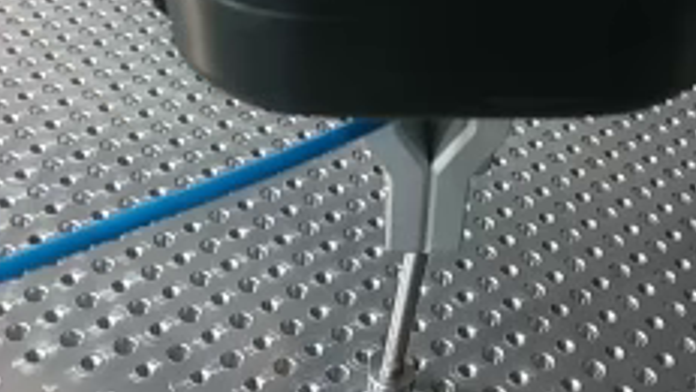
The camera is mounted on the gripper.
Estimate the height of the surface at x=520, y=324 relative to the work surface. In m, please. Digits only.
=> 0.000
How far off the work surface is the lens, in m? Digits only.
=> 0.268
